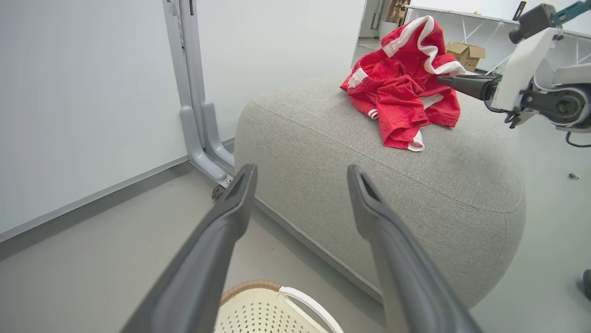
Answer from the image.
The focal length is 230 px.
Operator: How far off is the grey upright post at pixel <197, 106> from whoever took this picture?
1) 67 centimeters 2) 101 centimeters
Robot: 1) 67 centimeters
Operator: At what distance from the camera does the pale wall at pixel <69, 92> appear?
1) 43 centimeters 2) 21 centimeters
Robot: 1) 43 centimeters
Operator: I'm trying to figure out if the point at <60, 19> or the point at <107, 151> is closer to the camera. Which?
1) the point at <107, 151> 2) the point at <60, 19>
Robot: 2) the point at <60, 19>
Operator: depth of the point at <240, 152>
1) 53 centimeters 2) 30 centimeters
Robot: 1) 53 centimeters
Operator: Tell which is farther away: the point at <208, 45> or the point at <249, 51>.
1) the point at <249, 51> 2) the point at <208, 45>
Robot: 1) the point at <249, 51>
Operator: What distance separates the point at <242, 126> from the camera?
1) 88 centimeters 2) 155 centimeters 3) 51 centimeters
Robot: 3) 51 centimeters
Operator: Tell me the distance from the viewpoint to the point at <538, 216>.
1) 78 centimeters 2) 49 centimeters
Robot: 1) 78 centimeters
